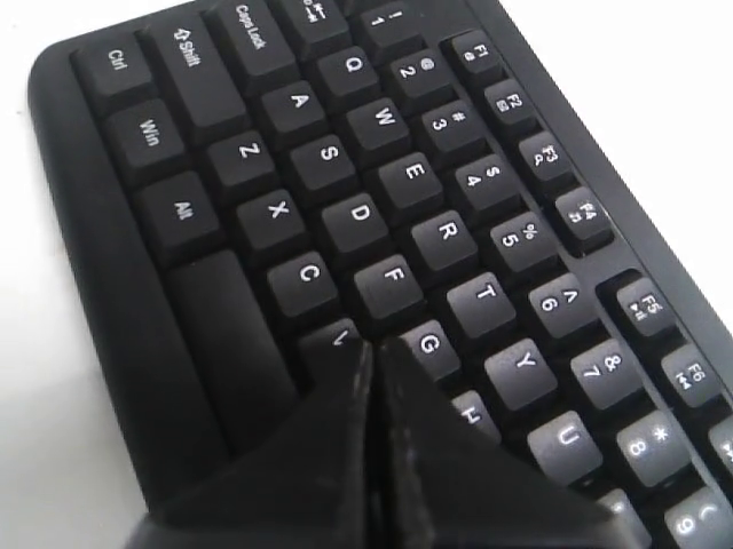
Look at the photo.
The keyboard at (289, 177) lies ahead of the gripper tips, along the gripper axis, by five centimetres.
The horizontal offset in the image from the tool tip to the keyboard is two centimetres left.
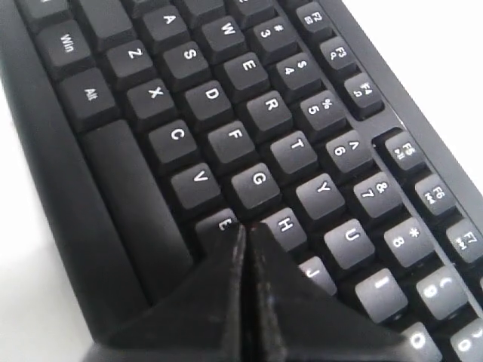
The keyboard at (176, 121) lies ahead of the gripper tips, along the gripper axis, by three centimetres.
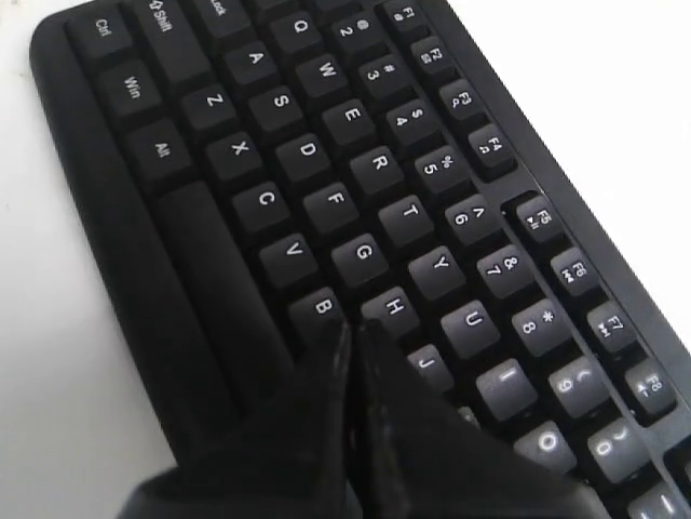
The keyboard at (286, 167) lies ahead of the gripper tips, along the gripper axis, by six centimetres.
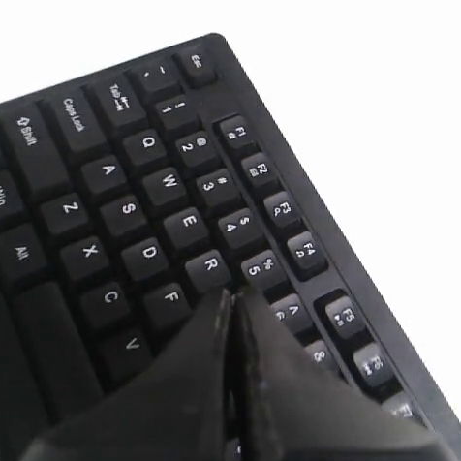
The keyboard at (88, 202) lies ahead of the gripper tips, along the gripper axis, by seven centimetres.
